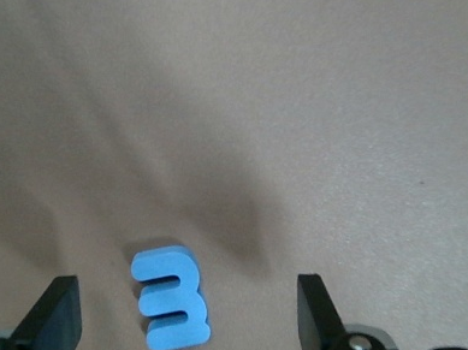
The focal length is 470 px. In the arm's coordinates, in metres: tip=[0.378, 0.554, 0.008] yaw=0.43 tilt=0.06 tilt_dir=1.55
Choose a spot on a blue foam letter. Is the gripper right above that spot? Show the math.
Blue foam letter: at (170, 297)
Going straight down, the gripper lands at: (189, 280)
Gap right in the picture ≈ -0.007 m
Gap up in the picture ≈ -0.007 m
Picture right, in the arm's axes = (cos(yaw), sin(yaw)) = (cos(0.43), sin(0.43)) = (0.909, 0.417)
Picture up, in the arm's axes = (-sin(yaw), cos(yaw)) = (-0.417, 0.909)
Move = gap right · picture right + gap up · picture up = -0.007 · (0.909, 0.417) + (-0.007) · (-0.417, 0.909) = (-0.003, -0.009) m
Goal = tip + move = (0.378, 0.554) + (-0.003, -0.009) = (0.375, 0.545) m
Distance to move = √((-0.003)² + (-0.009)²) = 0.009 m
Lined up (within 0.02 m)? 0.009 < 0.02, so yes
